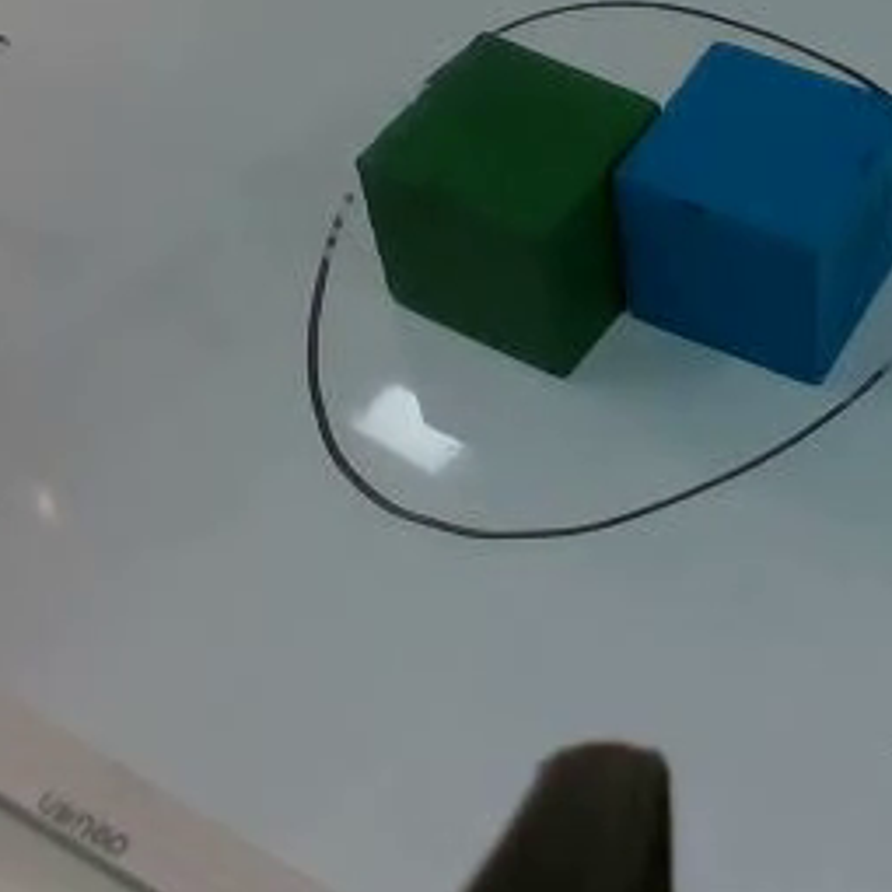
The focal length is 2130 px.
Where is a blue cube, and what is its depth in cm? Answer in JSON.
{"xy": [760, 194], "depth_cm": 45.8}
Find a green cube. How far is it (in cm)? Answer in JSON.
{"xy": [491, 176], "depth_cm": 46.1}
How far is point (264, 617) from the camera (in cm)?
44.7
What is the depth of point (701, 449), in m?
0.48
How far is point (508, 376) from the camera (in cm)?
48.9
